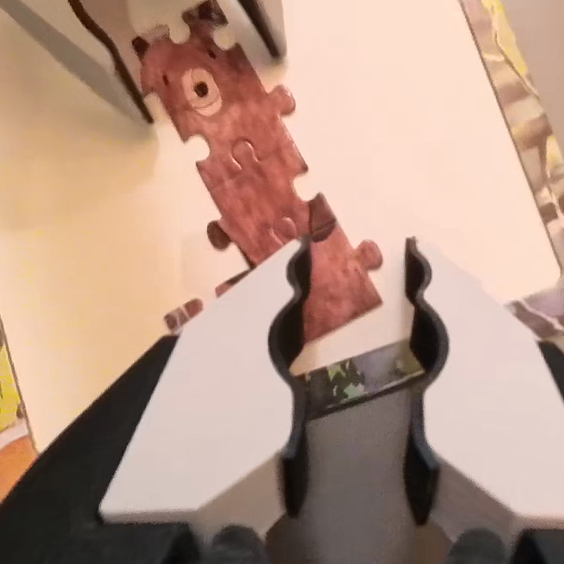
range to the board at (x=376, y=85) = 0.16m
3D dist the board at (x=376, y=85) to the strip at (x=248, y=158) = 0.05m
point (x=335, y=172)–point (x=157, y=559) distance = 0.13m
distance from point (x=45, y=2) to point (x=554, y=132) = 0.15m
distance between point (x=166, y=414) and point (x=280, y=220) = 0.10m
